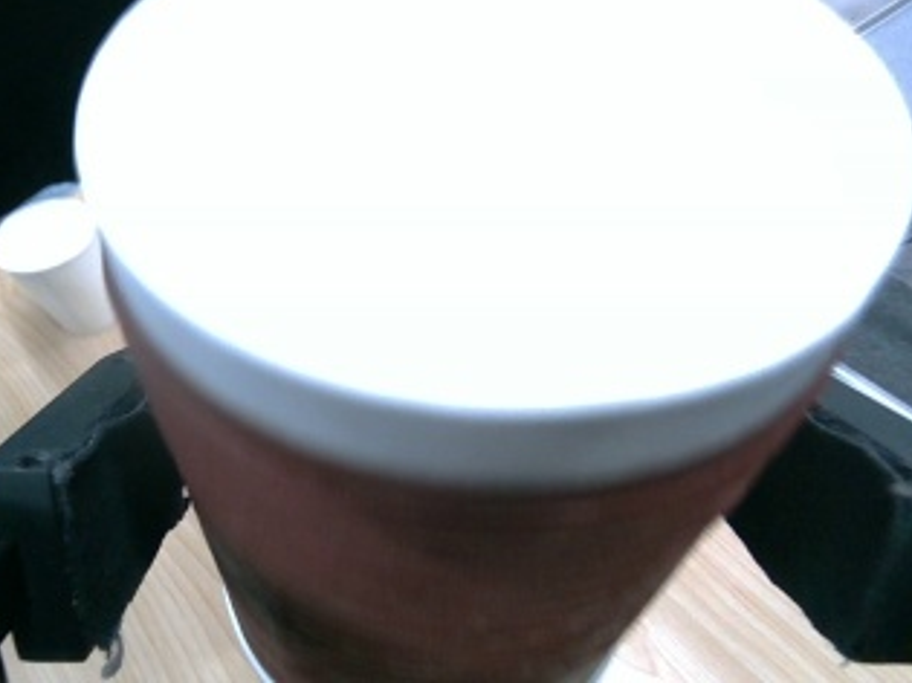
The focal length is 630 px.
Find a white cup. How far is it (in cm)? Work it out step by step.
Location: (44, 241)
Opposite edges: (35, 201), (60, 326)
Apparent size = sqrt((60 - 35)^2 + (326 - 201)^2) = 127 px
Actual size ≈ 9.9 cm
Distance = focal length * actual size / apparent size = 630 * 9.9 / 127 = 49.1 cm
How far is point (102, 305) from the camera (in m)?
0.504
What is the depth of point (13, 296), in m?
0.546
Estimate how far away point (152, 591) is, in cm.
39.3
